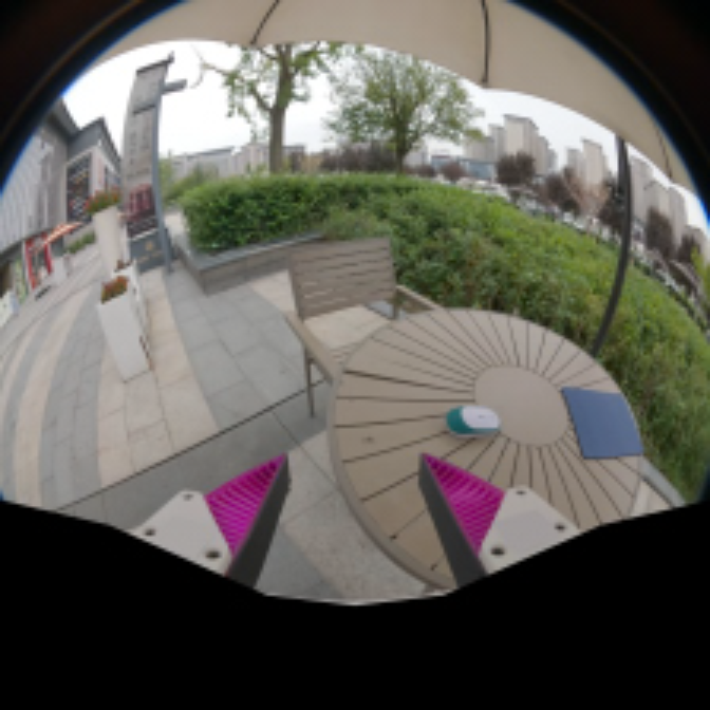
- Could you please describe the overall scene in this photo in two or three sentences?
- This is an outdoor seating area on a paved walkway, with a round slatted table and a matching chair beneath a beige umbrella. Green hedges and trees grow beyond the seating, with tall buildings in the distance. Two gripper fingers with magenta inner surfaces are visible in the foreground.
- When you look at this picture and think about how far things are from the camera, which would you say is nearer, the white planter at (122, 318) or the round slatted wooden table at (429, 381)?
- The round slatted wooden table, I think.
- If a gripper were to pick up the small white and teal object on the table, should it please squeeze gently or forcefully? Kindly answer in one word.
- Gently
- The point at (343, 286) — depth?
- 1.12m or so.
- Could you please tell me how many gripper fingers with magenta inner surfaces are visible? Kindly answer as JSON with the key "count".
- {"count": 2}
